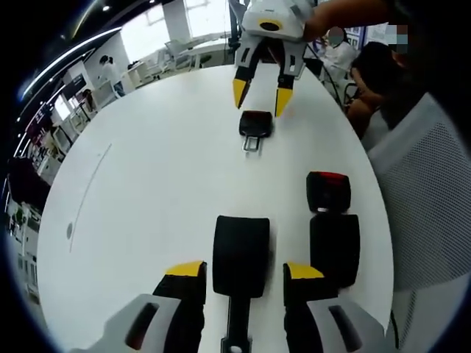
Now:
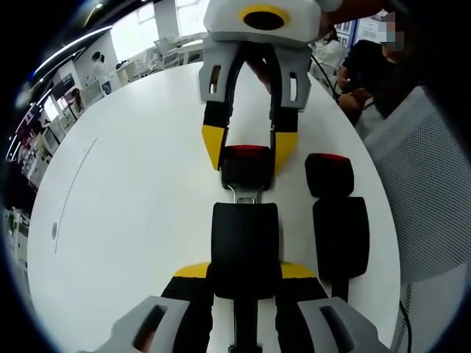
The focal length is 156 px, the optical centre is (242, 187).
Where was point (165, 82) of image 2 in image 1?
[178, 87]
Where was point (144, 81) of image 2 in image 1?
[158, 85]
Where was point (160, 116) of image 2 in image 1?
[174, 124]
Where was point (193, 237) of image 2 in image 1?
[201, 242]
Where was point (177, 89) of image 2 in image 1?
[190, 95]
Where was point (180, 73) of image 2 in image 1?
[193, 78]
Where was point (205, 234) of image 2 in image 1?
[212, 240]
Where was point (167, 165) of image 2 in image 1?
[180, 174]
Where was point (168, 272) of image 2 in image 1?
hidden
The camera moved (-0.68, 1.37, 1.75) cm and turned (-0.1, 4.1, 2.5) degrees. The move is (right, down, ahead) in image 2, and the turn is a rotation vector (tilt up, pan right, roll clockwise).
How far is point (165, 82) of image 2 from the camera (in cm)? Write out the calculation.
Same point in image 1: (178, 87)
Lens distortion: too large to triangulate
Depth by eye: about 35.9 cm
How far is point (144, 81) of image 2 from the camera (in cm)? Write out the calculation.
Same point in image 1: (158, 85)
Lens distortion: too large to triangulate
Depth by eye: about 40.9 cm
